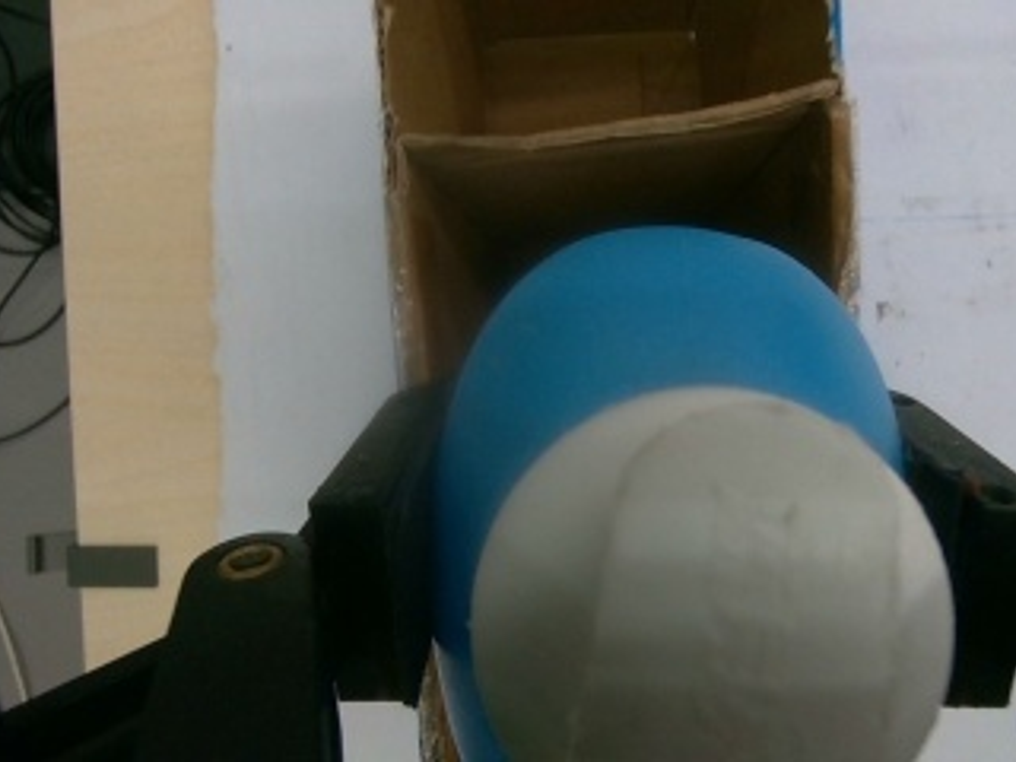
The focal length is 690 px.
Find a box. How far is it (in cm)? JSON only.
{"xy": [674, 138], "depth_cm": 15.3}
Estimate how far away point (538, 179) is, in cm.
17.3
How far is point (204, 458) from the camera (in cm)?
33.8
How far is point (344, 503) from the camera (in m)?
0.07
